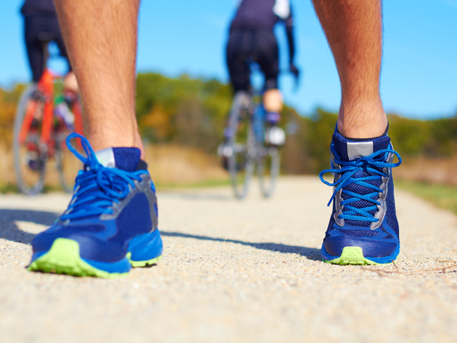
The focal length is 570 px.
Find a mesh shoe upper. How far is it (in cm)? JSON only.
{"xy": [362, 197], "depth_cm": 79.6}
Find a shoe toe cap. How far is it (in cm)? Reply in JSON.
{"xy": [84, 244], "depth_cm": 63.4}
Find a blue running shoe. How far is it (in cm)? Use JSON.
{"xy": [102, 217], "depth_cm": 67.3}
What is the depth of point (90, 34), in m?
0.751
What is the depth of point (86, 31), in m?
0.750
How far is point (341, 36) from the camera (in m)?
0.774
